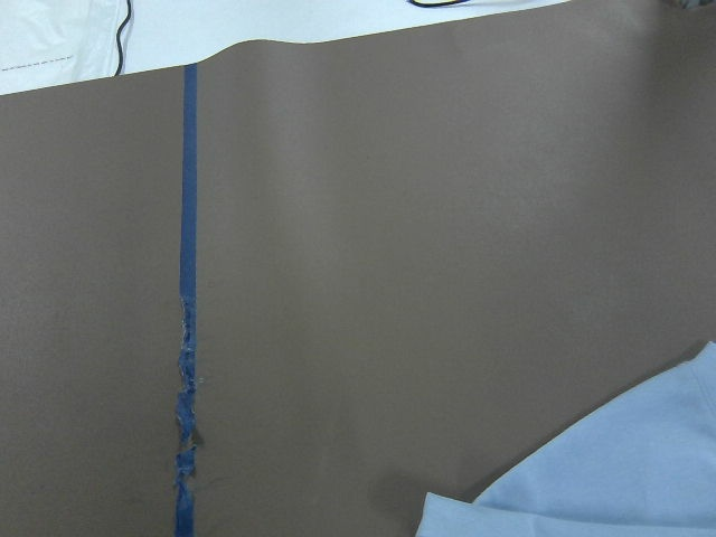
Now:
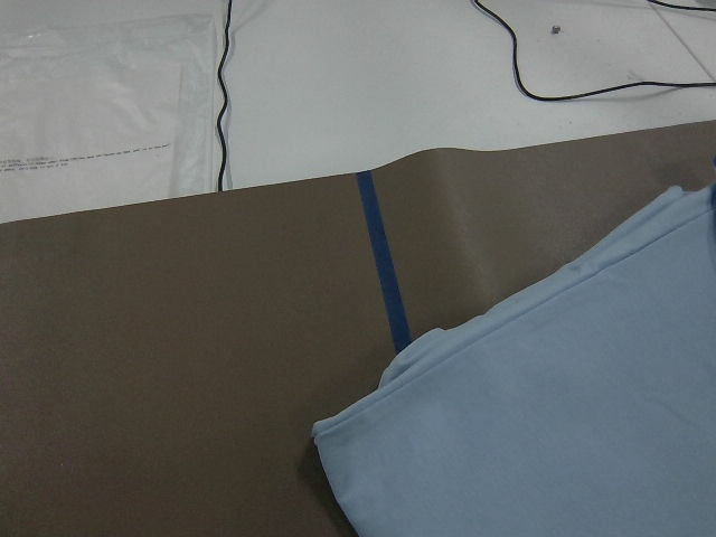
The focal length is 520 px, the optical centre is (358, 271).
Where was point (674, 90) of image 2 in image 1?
out of view
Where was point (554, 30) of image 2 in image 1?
out of view
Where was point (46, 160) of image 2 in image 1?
out of view
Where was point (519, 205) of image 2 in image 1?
[317, 90]
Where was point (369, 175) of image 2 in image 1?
[195, 66]
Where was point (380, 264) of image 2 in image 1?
[185, 142]
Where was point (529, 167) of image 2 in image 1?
[336, 57]
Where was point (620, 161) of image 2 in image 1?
[419, 50]
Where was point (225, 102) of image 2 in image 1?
[128, 16]
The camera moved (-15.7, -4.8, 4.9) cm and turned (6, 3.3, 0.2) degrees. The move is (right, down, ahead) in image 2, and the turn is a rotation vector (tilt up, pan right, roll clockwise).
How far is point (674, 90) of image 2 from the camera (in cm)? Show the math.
In image 1: out of view, so can't triangulate
Depth by eye ≈ 55.6 cm
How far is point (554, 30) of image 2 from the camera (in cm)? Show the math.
In image 1: out of view, so can't triangulate
Depth by eye ≈ 61.3 cm
